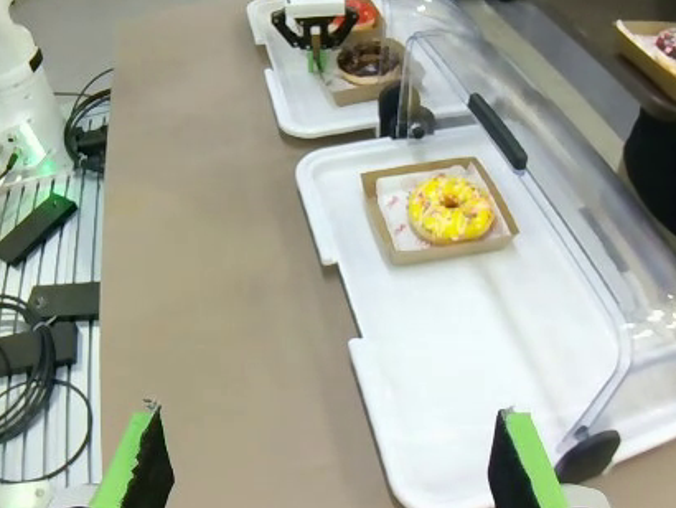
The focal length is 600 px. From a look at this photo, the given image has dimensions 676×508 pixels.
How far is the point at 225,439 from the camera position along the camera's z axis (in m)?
0.498

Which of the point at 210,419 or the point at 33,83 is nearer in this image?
the point at 210,419

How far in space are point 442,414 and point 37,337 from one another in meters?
0.542

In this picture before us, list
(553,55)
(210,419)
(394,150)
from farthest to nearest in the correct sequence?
(553,55)
(394,150)
(210,419)

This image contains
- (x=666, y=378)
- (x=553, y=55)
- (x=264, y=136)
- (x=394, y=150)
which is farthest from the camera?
(x=553, y=55)

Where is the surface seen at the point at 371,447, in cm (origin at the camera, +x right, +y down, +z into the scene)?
(3.0, 16.4, 48.8)

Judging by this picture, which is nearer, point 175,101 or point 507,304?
point 507,304

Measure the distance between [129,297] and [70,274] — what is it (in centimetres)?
28.2

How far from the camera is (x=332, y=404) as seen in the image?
1.700 feet

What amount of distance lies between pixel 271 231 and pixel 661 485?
1.576 ft

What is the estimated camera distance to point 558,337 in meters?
0.552

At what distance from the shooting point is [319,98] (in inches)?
32.68

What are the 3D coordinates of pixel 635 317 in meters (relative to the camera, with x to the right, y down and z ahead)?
(0.192, 0.040, 0.351)

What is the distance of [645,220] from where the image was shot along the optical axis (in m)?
0.422

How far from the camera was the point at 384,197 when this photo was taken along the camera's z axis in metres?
0.676

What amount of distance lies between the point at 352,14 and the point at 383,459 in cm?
56.9

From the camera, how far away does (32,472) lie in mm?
615

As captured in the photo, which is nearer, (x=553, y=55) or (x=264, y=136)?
(x=264, y=136)

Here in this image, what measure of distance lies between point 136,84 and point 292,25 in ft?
1.023

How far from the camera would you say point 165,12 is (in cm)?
109.4

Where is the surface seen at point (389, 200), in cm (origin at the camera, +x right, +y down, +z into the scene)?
(5.9, -6.1, 67.4)

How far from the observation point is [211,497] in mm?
462

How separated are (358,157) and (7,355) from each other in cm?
53.3
